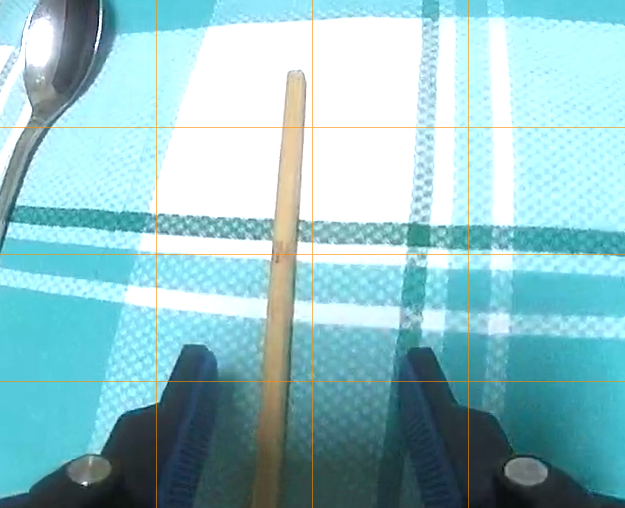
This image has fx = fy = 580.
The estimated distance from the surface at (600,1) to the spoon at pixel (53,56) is 8 inches.
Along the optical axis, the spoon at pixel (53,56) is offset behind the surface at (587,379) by 2 inches.
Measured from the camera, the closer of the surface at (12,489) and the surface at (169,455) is the surface at (169,455).
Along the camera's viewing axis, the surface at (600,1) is 6 inches out.
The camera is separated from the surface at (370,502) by 5 inches.
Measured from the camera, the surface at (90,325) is 6 inches away.
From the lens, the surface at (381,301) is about 6 inches away.
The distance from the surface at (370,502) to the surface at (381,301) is 2 inches.
